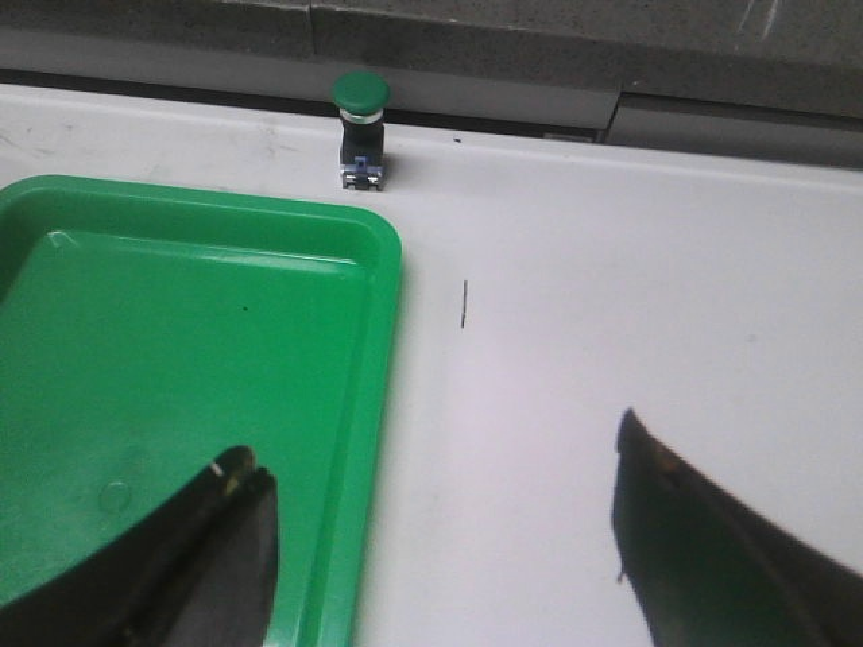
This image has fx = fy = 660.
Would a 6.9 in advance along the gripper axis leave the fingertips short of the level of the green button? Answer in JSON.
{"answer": true}
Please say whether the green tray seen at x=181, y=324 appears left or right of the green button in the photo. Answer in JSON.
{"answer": "left"}
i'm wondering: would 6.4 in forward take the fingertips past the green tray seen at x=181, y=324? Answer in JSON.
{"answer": false}
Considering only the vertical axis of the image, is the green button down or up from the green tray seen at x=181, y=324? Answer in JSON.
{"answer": "up"}
